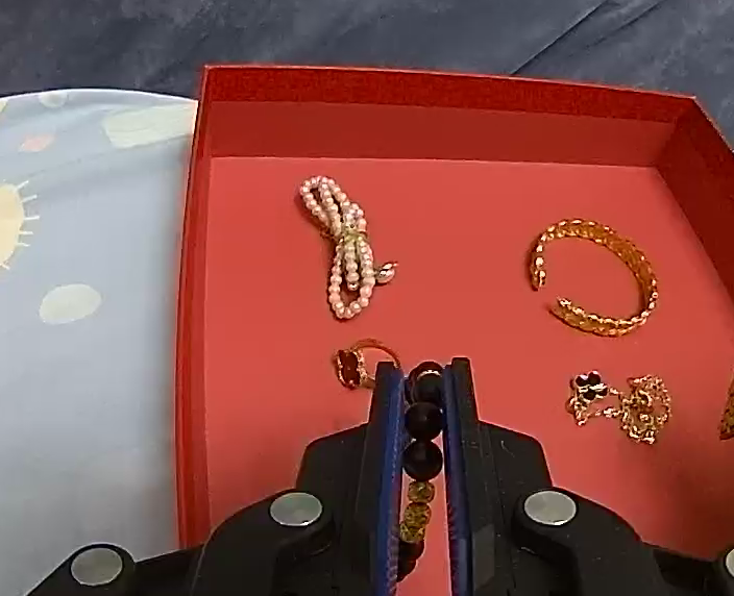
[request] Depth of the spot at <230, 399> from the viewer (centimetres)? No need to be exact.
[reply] Around 21 cm.
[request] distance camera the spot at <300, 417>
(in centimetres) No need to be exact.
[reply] Around 22 cm.
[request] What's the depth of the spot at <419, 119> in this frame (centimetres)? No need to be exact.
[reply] Around 28 cm.
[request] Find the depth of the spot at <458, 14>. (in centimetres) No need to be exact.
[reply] Around 67 cm.
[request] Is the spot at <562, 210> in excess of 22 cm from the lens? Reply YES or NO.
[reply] YES.
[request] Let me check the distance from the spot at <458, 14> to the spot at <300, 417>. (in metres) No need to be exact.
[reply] Around 0.59 m.
